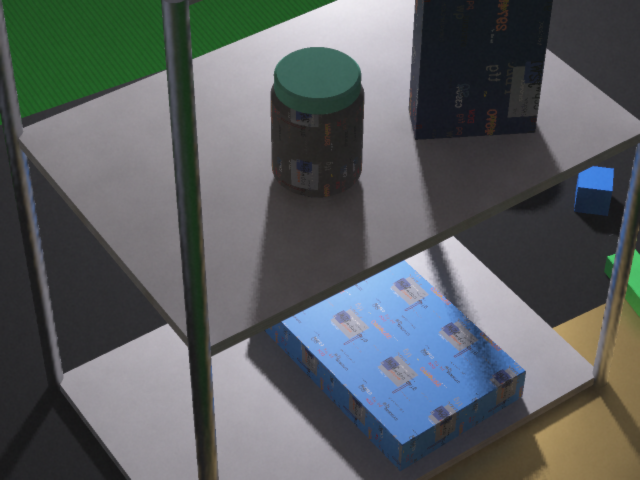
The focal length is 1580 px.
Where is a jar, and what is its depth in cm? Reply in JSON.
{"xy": [317, 122], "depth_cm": 111.2}
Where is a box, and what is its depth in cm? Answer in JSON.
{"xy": [401, 363], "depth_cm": 139.1}
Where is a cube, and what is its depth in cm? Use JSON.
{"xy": [594, 191], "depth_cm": 158.0}
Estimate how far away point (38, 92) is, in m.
2.891
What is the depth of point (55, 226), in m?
1.583
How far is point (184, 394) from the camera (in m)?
1.412
